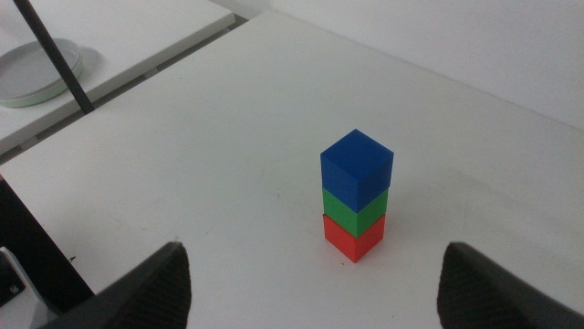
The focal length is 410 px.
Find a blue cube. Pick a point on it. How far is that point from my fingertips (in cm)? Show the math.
Where the fingertips would meet: pixel (315, 273), depth ~ 11.9 cm
Blue cube: pixel (355, 169), depth ~ 37.8 cm
Forward = object depth - fingertip depth = 37.8 - 11.9 = 25.9 cm
Right of the fingertips ~ 5.1 cm
Down from the fingertips ~ -2.6 cm
Distance = sqrt(forward**2 + right**2 + down**2) = sqrt(25.9**2 + 5.1**2 + (-2.6)**2) = 26.5 cm
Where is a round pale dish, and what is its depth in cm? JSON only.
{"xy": [41, 70], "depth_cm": 77.7}
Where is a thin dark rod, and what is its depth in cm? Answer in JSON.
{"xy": [55, 56], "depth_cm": 63.8}
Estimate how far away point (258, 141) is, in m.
0.624
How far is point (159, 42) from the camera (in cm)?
83.4
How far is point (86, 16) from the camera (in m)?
0.931
